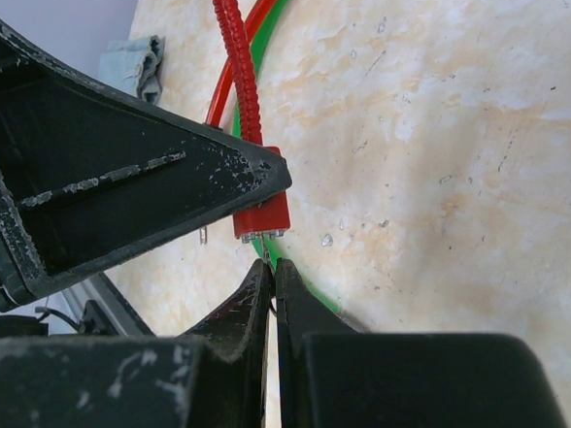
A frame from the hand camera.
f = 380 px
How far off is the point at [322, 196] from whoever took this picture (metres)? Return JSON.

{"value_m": 0.26}

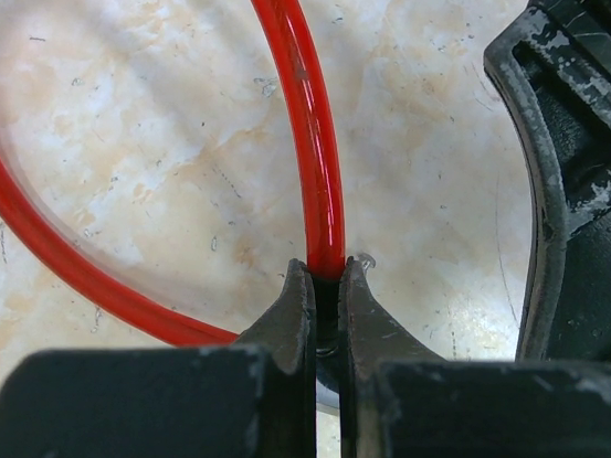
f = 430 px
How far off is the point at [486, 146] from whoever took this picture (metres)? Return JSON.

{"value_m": 0.23}

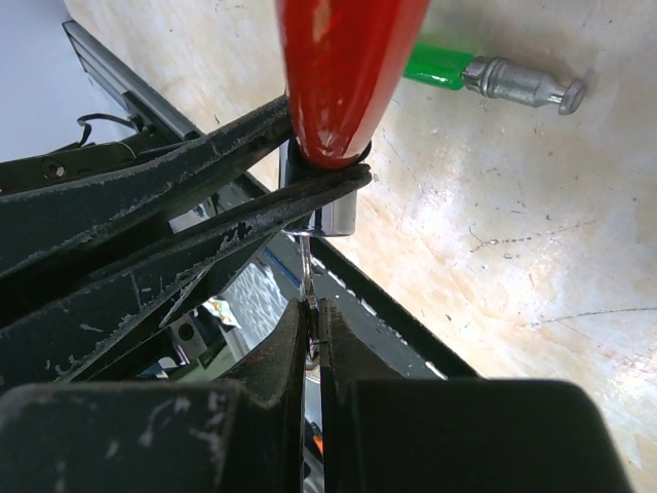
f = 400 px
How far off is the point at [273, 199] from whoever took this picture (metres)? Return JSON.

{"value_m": 0.08}

